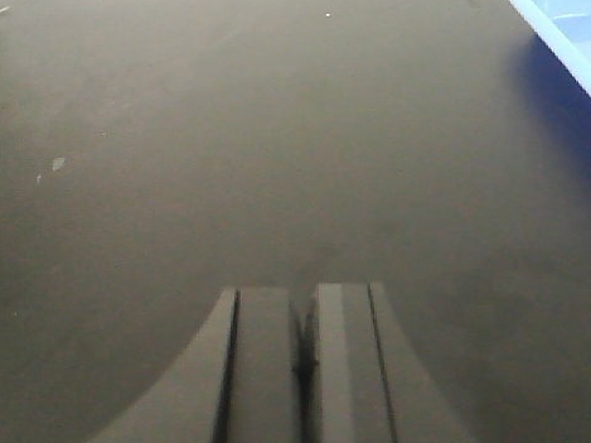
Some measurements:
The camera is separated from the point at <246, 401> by 3.5 in.
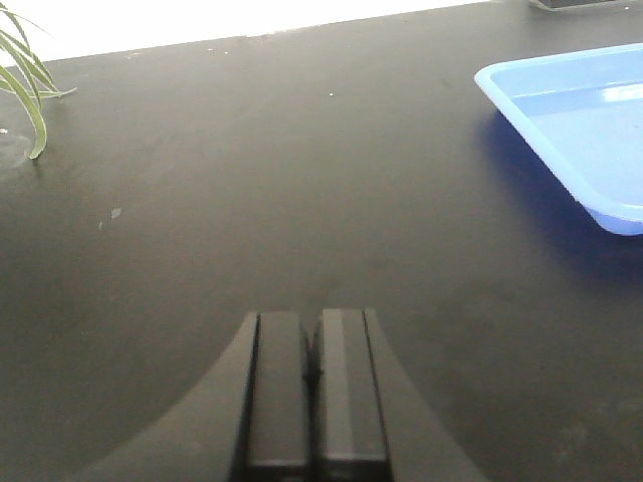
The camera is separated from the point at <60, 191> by 17.6 in.
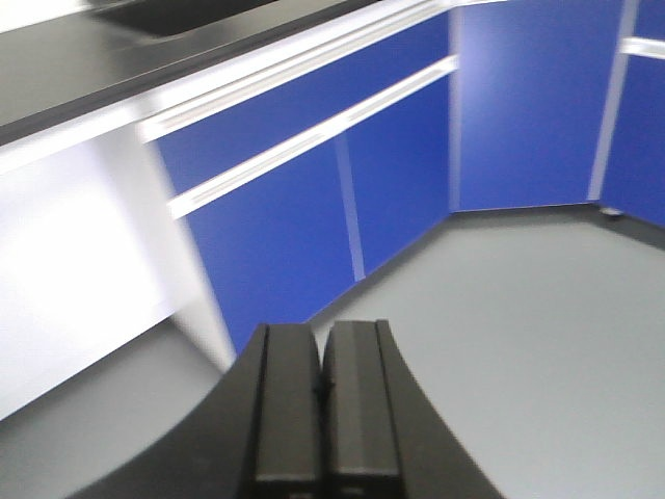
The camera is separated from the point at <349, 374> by 3.8 in.
